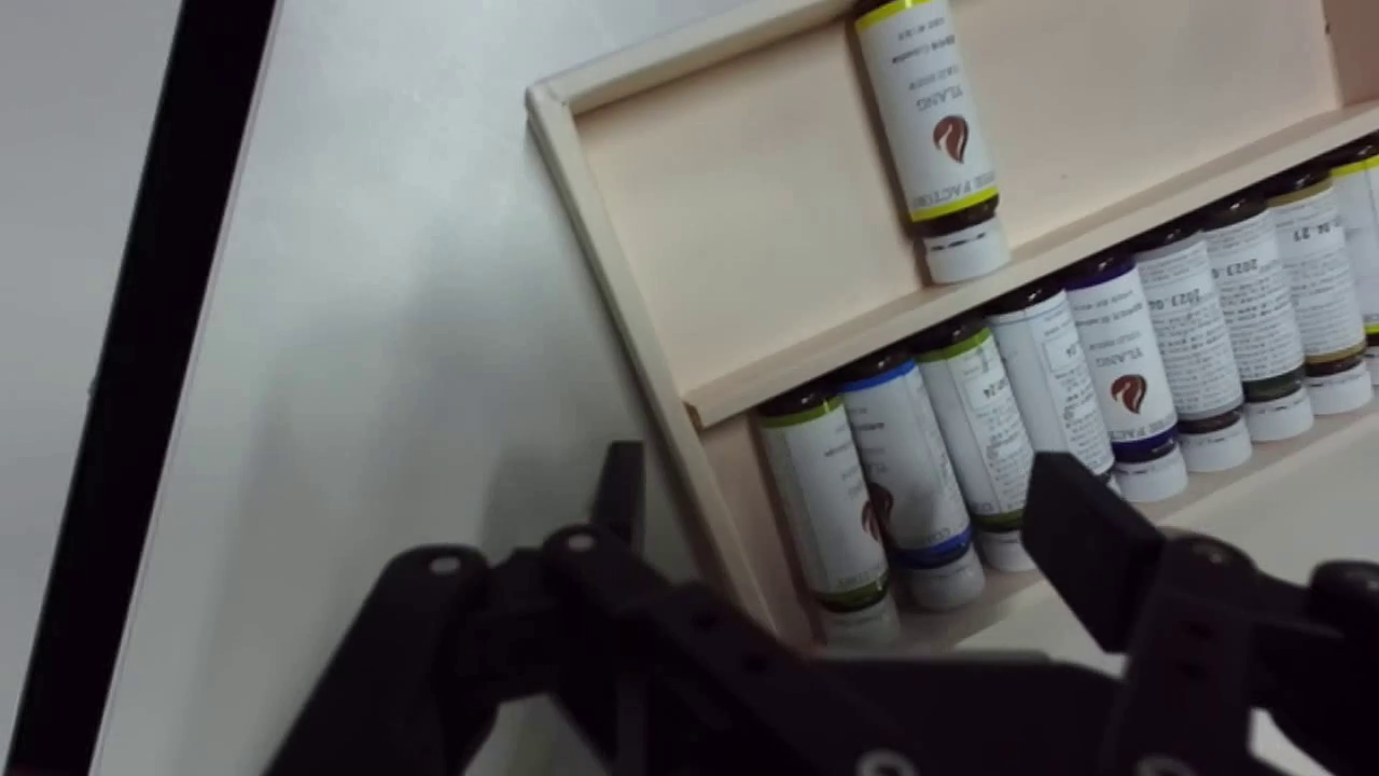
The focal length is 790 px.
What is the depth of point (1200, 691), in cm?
8.2
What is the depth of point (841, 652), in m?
0.236
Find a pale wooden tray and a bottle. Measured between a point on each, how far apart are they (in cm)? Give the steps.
Pale wooden tray: pixel (1156, 100), depth ≈ 25.0 cm
Bottle: pixel (907, 39), depth ≈ 20.6 cm
Offset in the image plane ≈ 9.0 cm
Depth offset = 25.0 - 20.6 = 4.4 cm
Total distance = √(offset in the image plane² + depth offset²) = √(9.0² + 4.4²) = 10.0 cm
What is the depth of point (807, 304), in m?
0.232
